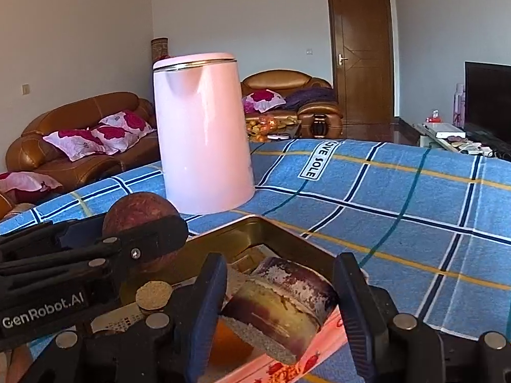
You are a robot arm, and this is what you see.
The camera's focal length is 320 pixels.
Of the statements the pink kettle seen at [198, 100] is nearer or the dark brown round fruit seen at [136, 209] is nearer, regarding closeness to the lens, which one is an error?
The pink kettle is nearer.
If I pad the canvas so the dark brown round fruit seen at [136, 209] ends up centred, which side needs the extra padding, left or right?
Left.
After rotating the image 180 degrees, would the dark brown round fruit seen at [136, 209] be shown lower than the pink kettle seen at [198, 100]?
No.
